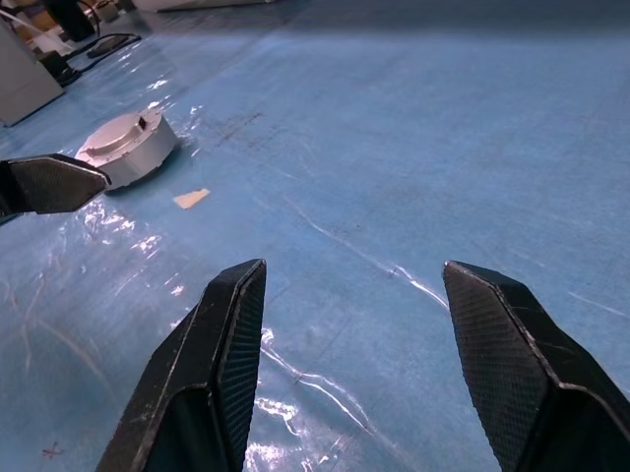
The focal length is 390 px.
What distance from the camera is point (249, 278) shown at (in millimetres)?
87

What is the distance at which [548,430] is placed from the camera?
6.2 centimetres

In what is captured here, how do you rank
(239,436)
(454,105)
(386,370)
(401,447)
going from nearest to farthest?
(239,436) < (401,447) < (386,370) < (454,105)

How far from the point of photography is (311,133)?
0.32 meters

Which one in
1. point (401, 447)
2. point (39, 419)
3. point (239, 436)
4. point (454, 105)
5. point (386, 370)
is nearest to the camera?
point (239, 436)

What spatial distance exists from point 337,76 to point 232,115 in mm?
113

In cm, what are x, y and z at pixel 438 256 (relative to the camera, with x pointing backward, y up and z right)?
(-19.5, -0.9, 6.4)

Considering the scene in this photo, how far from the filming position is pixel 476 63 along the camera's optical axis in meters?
0.31

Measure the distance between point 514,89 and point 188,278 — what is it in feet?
0.84

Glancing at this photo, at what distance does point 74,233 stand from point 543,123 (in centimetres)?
37.2

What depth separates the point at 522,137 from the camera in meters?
0.24

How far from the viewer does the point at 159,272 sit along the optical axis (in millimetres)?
259

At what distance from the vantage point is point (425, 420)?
5.70 inches

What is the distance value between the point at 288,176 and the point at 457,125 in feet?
0.40

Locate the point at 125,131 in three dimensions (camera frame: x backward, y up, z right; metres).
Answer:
(-0.346, 0.096, -0.165)

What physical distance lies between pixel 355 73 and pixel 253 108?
0.354ft

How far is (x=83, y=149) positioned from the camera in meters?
0.36

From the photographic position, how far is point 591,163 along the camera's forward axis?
204mm

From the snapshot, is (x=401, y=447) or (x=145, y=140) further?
(x=145, y=140)

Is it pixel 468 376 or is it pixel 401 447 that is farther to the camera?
pixel 401 447

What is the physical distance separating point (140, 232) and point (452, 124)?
0.804 ft

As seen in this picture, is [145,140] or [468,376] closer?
[468,376]

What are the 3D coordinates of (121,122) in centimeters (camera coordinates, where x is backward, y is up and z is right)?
(-36.5, 11.0, -17.7)
